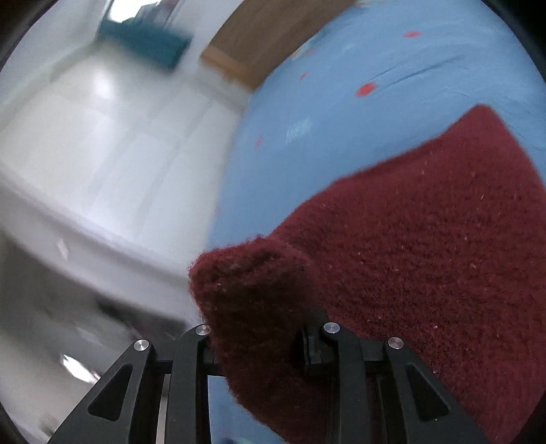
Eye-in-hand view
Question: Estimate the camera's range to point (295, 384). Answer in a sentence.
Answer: It's 7.5 cm away.

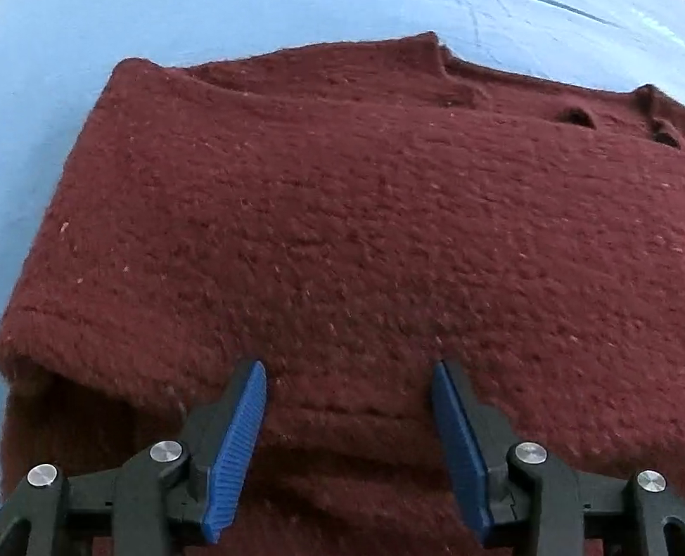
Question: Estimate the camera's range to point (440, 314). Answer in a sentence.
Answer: It's 12.5 cm away.

